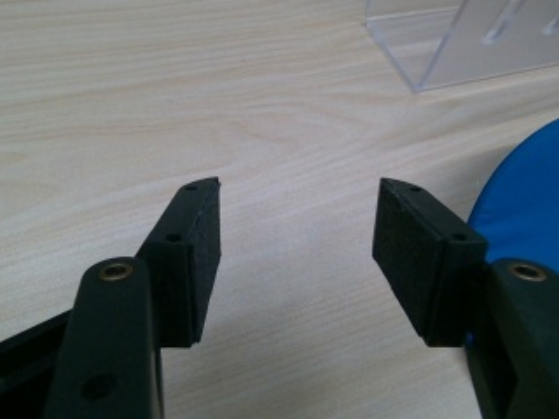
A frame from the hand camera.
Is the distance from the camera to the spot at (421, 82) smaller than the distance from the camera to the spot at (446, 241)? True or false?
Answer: False
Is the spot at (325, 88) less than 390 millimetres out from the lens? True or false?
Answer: True
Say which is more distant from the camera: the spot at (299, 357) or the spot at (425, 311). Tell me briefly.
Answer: the spot at (299, 357)
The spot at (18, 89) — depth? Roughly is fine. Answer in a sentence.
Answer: I'd estimate 178 millimetres.
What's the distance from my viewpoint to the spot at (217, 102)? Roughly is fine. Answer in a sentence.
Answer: I'd estimate 188 millimetres.
